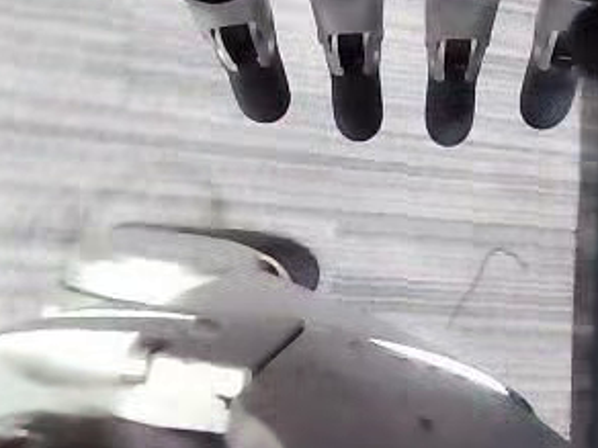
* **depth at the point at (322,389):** 4.4in
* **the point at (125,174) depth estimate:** 21.8in
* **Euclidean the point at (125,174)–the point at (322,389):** 18.5in
